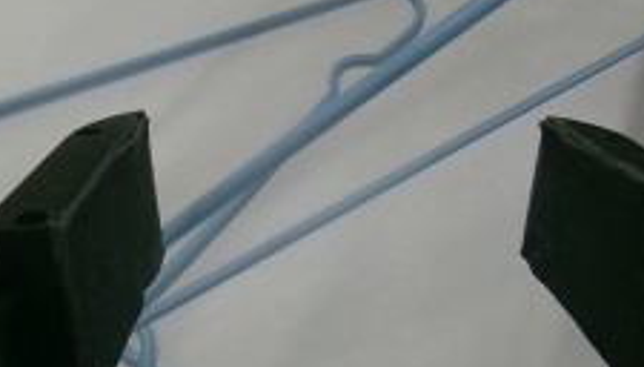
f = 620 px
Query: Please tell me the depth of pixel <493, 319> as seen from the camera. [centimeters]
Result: 24.3 centimeters
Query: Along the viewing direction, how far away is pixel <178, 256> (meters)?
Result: 0.226 meters
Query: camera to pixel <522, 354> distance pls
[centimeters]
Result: 23.8 centimeters
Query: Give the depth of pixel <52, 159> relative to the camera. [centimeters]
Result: 9.3 centimeters
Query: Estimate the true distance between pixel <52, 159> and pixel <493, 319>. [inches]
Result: 7.6 inches
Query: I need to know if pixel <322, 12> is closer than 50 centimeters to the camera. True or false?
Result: true
